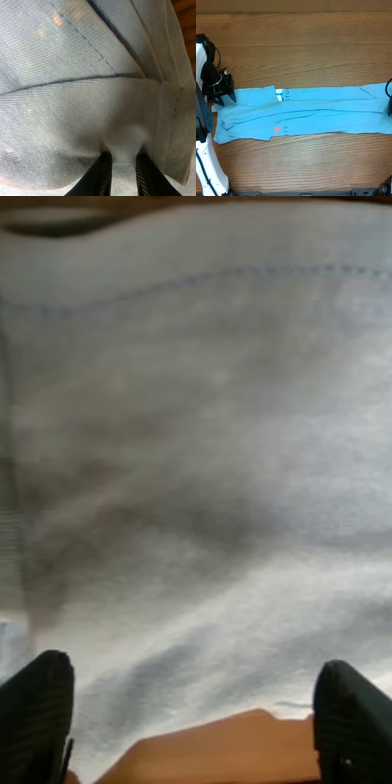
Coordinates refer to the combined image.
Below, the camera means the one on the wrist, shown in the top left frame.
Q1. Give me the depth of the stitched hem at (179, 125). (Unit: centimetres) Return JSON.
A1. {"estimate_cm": 7.8}

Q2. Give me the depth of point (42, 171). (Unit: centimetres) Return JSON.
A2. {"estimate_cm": 10.6}

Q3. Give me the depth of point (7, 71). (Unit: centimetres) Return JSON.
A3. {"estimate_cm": 8.0}

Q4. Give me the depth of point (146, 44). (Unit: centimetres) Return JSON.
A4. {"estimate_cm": 6.5}

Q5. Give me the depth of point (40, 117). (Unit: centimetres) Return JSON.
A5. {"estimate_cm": 8.8}

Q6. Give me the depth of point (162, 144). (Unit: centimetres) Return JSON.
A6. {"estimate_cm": 8.4}

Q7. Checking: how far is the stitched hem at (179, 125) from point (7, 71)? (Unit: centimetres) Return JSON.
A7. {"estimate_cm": 7.9}

